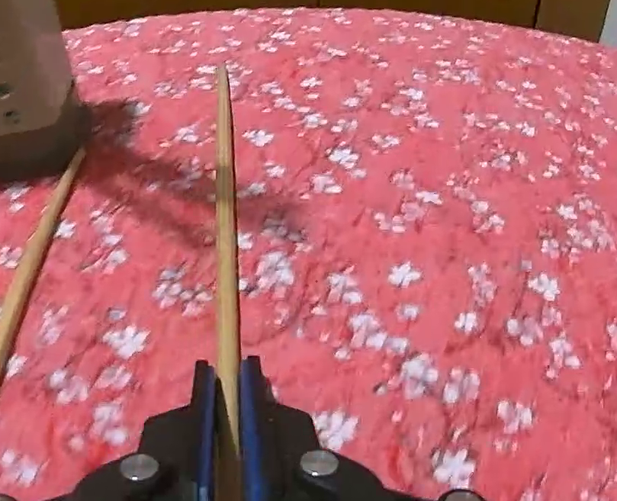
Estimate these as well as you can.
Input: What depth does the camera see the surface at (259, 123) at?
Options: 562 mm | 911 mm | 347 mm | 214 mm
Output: 214 mm
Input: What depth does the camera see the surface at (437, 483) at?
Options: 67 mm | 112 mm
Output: 112 mm
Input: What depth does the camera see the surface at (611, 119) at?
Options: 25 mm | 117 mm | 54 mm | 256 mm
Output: 256 mm
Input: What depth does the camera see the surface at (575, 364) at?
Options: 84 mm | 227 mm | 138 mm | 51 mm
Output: 138 mm
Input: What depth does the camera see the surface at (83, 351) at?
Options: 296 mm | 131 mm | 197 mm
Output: 131 mm
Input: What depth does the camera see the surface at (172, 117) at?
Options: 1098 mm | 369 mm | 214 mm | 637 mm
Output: 214 mm
